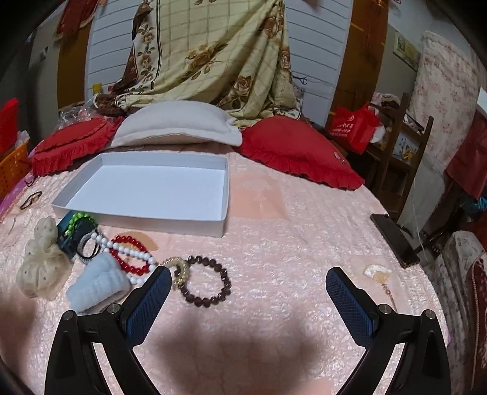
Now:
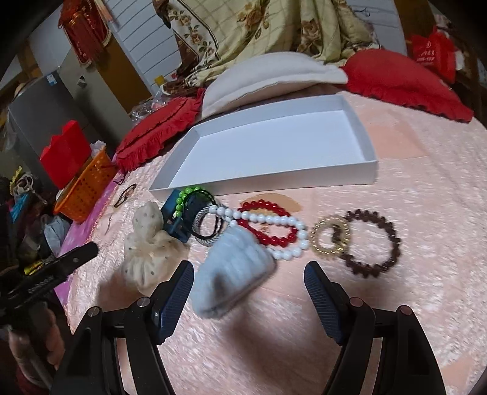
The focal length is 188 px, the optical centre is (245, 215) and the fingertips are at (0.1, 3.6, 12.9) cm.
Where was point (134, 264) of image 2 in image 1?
[31, 268]
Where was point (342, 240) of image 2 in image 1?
[180, 276]
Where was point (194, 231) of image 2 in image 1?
[78, 250]
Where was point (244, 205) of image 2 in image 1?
[116, 238]
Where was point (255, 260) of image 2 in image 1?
[115, 280]
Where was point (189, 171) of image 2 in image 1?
[86, 196]
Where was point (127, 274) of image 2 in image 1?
[26, 275]
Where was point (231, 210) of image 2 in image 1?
[107, 240]
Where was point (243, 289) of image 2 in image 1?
[105, 299]
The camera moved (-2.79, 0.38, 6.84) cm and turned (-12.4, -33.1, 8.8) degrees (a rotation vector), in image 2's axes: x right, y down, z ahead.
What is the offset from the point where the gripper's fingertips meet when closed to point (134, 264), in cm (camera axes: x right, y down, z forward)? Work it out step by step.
In image 1: (31, 268)
Lens distortion: too large to triangulate
Depth by eye ~ 19.7 cm
Right of the camera ~ -13.7 cm
Down from the camera ~ 6.1 cm
From the fingertips = (right, down, depth) - fingertips = (-13.7, 6.1, 19.7) - (0.1, 3.6, 12.9) = (-13.8, 2.5, 6.8) cm
Would closing now pinch that exact spot? no
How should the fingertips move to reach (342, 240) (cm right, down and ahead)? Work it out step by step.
In image 1: (180, 276)
Lens distortion: too large to triangulate
Depth by eye ~ 15.3 cm
Right of the camera ~ 8.8 cm
Down from the camera ~ 2.2 cm
From the fingertips = (right, down, depth) - fingertips = (8.8, 2.2, 15.3) - (0.1, 3.6, 12.9) = (8.7, -1.4, 2.4) cm
Would closing now pinch that exact spot? no
